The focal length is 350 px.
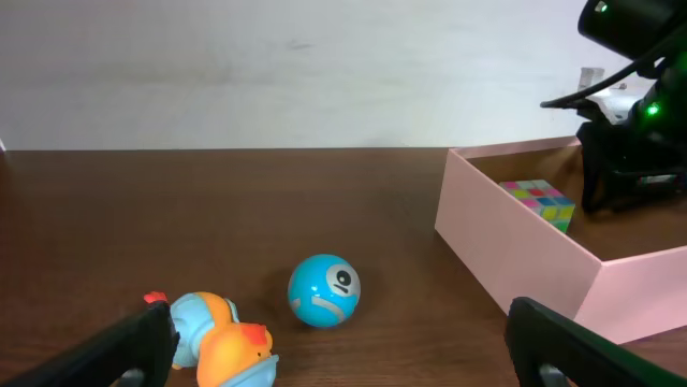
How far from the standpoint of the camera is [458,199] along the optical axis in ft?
1.18

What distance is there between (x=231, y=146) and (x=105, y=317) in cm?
36.7

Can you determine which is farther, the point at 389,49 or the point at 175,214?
the point at 389,49

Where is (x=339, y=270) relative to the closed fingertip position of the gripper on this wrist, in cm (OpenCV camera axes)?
(-0.3, 2.5, 17.4)

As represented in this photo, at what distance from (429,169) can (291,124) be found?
243mm

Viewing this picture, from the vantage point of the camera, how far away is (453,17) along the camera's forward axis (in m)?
0.53

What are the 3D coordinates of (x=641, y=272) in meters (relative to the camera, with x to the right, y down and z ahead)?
(0.207, 0.055, 0.240)

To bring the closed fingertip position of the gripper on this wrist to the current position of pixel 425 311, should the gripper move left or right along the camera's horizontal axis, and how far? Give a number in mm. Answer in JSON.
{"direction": "right", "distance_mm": 73}

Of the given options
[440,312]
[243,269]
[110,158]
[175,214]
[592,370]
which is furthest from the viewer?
[110,158]

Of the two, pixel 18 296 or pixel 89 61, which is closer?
pixel 18 296

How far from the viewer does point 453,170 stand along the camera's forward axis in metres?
0.36

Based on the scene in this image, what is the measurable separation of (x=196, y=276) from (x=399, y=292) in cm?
19.7

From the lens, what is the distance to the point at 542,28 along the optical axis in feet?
1.77

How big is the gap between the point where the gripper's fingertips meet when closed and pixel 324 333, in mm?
208

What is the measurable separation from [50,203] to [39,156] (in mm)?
191

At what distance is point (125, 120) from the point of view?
1.894 ft

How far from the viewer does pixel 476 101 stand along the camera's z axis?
59.3 cm

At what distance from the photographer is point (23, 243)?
15.01 inches

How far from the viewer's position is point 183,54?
0.53 metres

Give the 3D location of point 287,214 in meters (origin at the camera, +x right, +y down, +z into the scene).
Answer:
(-0.072, 0.025, 0.437)

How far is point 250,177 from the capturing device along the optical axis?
52.3 centimetres

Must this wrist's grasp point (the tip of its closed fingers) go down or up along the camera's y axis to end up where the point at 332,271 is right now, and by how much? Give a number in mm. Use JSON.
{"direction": "down", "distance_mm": 25}

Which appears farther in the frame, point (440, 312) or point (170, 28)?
point (170, 28)

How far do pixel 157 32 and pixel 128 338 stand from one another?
1.856 ft

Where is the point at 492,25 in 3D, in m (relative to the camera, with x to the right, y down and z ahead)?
(0.228, -0.260, 0.533)

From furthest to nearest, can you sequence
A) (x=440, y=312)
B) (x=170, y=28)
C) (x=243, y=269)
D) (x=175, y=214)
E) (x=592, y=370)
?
(x=170, y=28) → (x=175, y=214) → (x=243, y=269) → (x=440, y=312) → (x=592, y=370)

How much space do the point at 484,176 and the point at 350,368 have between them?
0.20 metres
